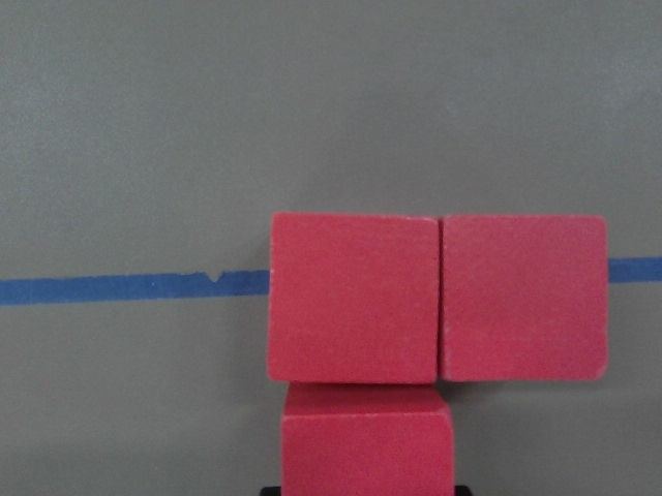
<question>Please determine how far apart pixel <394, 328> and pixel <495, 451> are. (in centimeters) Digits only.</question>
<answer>9</answer>
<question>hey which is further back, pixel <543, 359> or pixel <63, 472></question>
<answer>pixel <63, 472></answer>
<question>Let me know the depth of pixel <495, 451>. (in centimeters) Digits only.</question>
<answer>19</answer>
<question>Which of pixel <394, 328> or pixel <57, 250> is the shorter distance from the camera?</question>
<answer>pixel <394, 328></answer>
